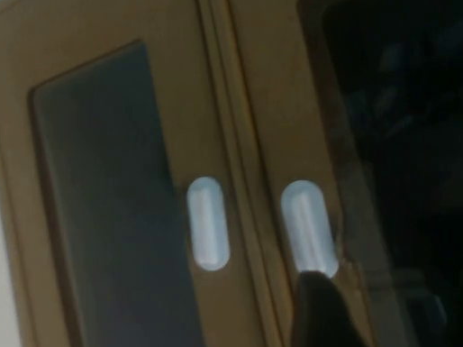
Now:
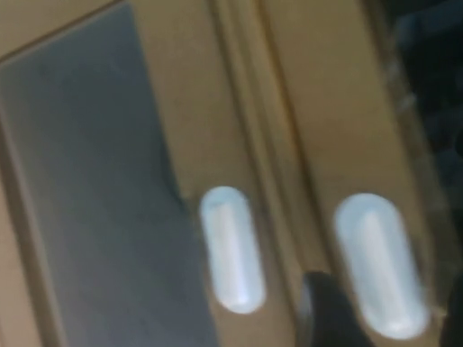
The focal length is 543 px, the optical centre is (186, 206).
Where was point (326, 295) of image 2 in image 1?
on the gripper
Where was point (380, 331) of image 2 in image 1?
[305, 271]
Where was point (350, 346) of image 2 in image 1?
on the gripper
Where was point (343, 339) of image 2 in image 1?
on the gripper
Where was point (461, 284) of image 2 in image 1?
on the gripper
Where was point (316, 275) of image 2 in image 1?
on the gripper
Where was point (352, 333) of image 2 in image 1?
on the gripper
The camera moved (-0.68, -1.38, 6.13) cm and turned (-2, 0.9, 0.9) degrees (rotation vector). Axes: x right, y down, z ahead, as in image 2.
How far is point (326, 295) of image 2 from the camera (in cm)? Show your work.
In image 1: it moves with the camera, so can't triangulate
Estimated depth: about 10.0 cm
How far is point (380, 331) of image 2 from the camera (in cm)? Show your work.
In image 1: (305, 271)
Lens distortion: small
Without the rotation = (305, 271) rotated by (2, -0.9, -0.9) degrees = (297, 250)
Shift in x = 297 - 380 = -83 px
Pixels from centre = 297 - 186 = 111 px
Depth = (focal length * move right - pixels from centre * move ahead) / shift = (543 * (-0.68) - 111 * 6.13) / (-83) = (-369.24 - 680.43) / (-83) = -1049.67 / (-83) = 12.6 cm
